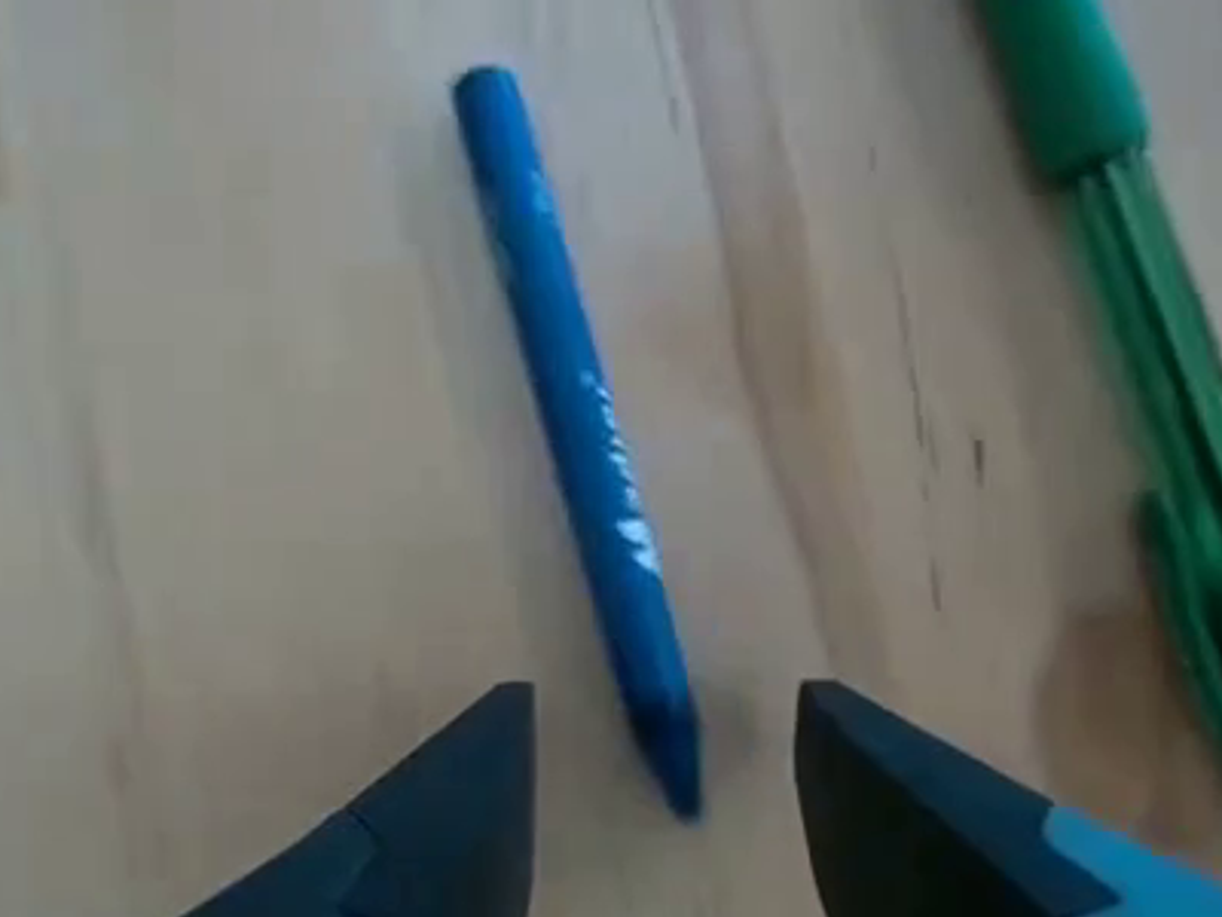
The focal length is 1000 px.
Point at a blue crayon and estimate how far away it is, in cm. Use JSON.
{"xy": [572, 435], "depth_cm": 11.4}
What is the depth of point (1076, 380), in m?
0.12
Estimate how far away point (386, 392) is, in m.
0.12
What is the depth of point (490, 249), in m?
0.12
